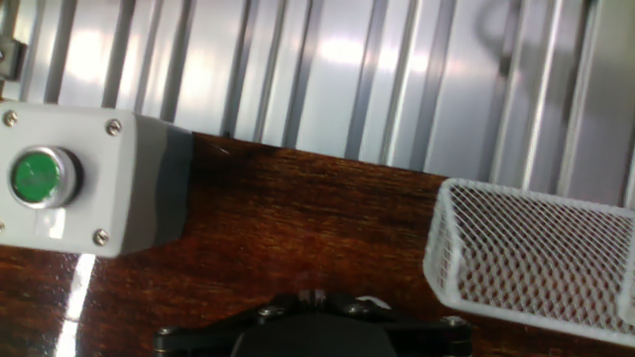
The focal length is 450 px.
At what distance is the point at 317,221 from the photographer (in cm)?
27.4

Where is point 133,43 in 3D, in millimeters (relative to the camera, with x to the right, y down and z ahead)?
(-121, -85, 291)

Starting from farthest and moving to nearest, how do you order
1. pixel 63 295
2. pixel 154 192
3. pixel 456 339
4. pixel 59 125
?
pixel 63 295 > pixel 154 192 > pixel 59 125 > pixel 456 339

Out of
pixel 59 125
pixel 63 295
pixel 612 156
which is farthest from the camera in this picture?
pixel 63 295

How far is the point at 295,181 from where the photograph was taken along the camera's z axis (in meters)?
0.276

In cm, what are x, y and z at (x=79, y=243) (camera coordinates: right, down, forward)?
(-11.2, 3.2, 21.0)

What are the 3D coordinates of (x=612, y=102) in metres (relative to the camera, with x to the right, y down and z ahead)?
(0.171, -0.042, 0.264)

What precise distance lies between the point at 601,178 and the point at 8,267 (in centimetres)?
37.3

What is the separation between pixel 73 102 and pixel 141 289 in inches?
5.06

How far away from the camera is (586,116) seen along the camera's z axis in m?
0.265

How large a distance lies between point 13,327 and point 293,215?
0.197 m

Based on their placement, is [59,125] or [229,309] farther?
[229,309]

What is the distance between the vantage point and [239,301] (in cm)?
27.6

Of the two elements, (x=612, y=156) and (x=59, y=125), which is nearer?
(x=59, y=125)

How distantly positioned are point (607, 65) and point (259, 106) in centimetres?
20.9

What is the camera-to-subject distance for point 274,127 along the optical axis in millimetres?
281

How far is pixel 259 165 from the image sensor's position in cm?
27.9

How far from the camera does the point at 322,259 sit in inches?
10.75

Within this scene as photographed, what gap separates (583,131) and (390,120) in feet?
0.369

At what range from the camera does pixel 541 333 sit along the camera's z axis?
260 mm

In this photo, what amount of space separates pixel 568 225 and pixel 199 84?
0.767 ft

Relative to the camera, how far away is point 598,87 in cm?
26.5

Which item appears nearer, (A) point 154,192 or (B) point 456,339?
(B) point 456,339
